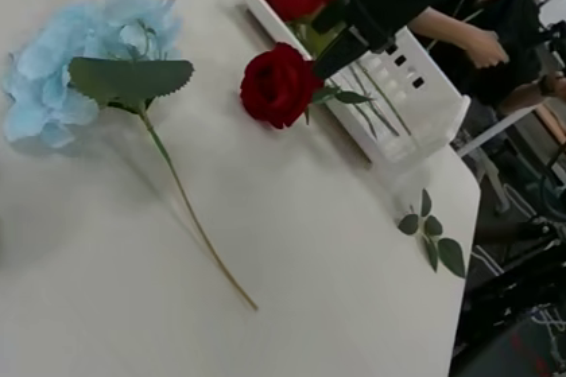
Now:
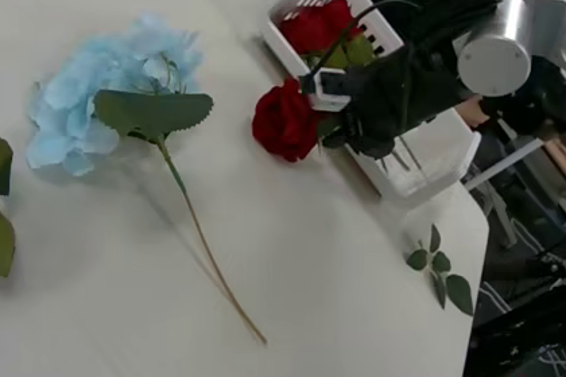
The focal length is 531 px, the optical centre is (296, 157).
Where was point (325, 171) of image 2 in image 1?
[313, 138]
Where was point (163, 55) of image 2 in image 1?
[140, 22]
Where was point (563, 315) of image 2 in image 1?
[556, 275]
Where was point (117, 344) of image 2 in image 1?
[105, 314]
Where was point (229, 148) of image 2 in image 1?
[214, 117]
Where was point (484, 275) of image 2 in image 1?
[476, 238]
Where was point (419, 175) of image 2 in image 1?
[409, 140]
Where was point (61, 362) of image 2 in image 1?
[47, 334]
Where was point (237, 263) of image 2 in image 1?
[226, 231]
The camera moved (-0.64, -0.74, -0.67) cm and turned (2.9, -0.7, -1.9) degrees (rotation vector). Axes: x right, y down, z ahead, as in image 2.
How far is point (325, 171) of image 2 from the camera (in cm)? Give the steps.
Match in image 1: (313, 138)
Lens distortion: small
Corrected for the turn = (313, 138) rotated by (-2.9, 0.7, 1.9) degrees = (320, 166)
Disparity in x = 320 − 325 = -5 px, too small to triangulate
Depth by eye ≈ 69.9 cm
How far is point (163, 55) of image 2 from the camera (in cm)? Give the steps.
Match in image 1: (140, 22)
Lens distortion: small
Corrected for the turn = (140, 22) rotated by (-2.9, 0.7, 1.9) degrees = (153, 46)
Disparity in x = 153 − 163 = -10 px
Pixels from centre = 153 − 296 = -143 px
Depth = (focal length × move right − pixels from centre × move ahead) / disparity = (531 × (-0.64) − (-143) × (-0.67)) / (-10) = (-339.84 − 95.81) / (-10) = -435.65 / (-10) = 43.6 cm
